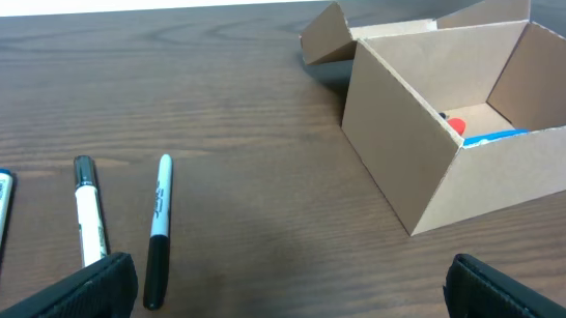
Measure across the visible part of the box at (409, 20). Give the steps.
Real size ≈ 22.9 cm
Opposite edges: (300, 37), (530, 3)
Size in pixels = √((530 - 300)² + (37 - 3)²) = 232 px
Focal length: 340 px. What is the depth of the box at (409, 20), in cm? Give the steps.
Distance from the camera = focal length × real size / size in pixels = 340 × 22.9 / 232 = 33.6 cm
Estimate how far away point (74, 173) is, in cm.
29.3
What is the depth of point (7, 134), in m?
0.32
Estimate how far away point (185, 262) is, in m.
0.24
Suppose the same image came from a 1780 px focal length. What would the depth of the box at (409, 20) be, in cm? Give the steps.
Distance from the camera = focal length × real size / size in pixels = 1780 × 22.9 / 232 = 175.7 cm
